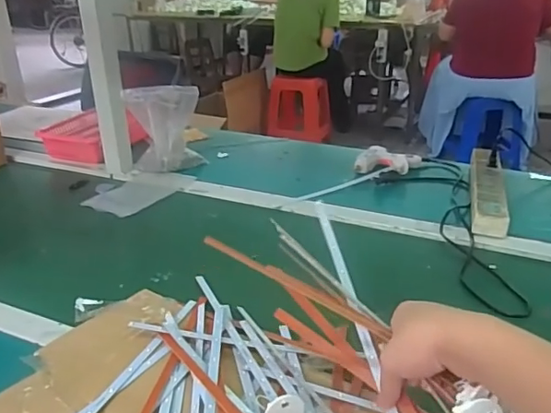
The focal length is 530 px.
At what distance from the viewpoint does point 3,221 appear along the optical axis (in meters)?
0.927

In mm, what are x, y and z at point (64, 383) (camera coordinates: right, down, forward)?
(-214, 179, 537)

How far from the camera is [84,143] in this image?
3.713 feet

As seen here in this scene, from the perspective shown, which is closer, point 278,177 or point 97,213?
point 97,213

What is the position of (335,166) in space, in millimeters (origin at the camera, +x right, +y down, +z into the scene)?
(125, -83, 1100)

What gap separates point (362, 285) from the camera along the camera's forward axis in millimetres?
740

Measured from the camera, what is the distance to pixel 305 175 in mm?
1074

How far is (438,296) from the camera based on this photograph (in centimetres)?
70.2

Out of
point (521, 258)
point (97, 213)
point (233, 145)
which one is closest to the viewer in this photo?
point (521, 258)

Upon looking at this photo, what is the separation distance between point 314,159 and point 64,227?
52.6cm

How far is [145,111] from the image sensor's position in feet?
3.430

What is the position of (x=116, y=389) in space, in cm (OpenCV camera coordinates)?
(-15.8, 18.2, 52.7)

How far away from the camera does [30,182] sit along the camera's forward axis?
1.073 meters

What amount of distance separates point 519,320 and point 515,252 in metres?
0.166

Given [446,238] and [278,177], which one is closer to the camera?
[446,238]

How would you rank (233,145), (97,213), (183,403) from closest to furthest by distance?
(183,403) → (97,213) → (233,145)

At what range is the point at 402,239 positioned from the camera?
836 millimetres

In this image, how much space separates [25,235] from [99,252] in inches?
5.60

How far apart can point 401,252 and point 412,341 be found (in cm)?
40.2

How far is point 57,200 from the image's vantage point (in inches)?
39.10

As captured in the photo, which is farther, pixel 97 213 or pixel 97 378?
pixel 97 213

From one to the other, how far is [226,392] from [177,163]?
65.1cm

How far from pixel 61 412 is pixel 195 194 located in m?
0.539
